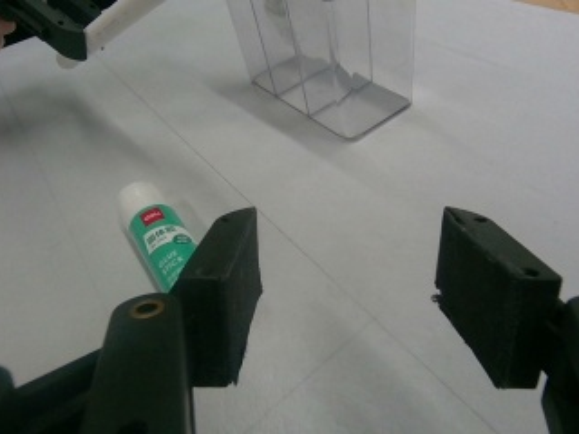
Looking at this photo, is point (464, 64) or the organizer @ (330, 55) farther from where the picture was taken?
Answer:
Point (464, 64).
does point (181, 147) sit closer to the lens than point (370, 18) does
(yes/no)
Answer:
No.
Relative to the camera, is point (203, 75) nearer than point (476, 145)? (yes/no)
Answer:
No.
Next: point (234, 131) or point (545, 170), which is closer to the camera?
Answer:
Point (545, 170).
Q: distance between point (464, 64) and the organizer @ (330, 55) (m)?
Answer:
Approx. 0.132 m.
